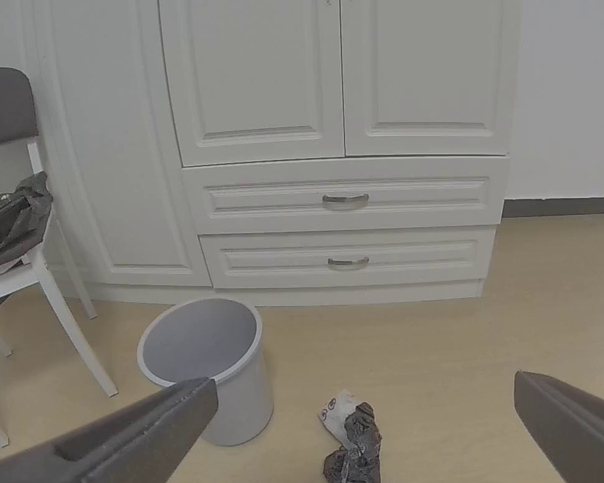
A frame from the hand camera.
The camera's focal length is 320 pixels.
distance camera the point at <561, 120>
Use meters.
1.058 m.
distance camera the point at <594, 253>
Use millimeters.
971 mm.
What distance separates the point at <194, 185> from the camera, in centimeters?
79.4 cm.
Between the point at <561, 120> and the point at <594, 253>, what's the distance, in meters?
0.596 m.
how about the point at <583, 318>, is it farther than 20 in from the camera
Yes.
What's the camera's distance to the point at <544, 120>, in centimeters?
107.6 cm.
